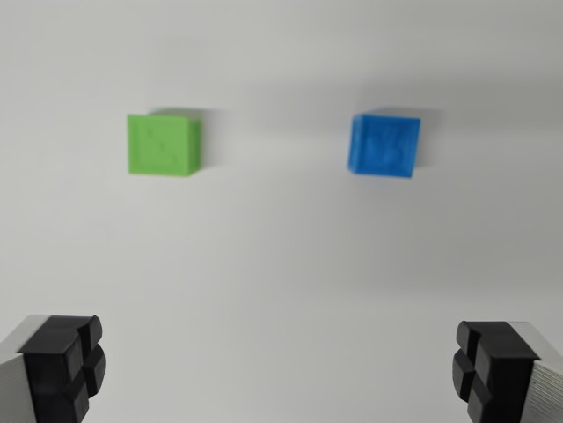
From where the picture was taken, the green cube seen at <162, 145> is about 40.9 cm away.
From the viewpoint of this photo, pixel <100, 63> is 44.3 cm away.
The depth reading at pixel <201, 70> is 44.4 cm.
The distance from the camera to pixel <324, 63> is 44.3 cm.
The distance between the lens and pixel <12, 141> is 45.7 cm.
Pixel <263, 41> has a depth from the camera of 44.0 cm.
